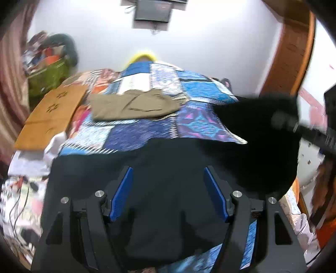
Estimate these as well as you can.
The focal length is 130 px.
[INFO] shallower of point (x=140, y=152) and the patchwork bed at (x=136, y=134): Point (x=140, y=152)
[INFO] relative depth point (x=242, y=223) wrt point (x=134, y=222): -11 centimetres
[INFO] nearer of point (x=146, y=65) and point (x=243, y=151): Point (x=243, y=151)
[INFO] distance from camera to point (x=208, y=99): 51 centimetres
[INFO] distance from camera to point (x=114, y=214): 6 centimetres
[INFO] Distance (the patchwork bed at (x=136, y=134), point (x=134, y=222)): 24 centimetres
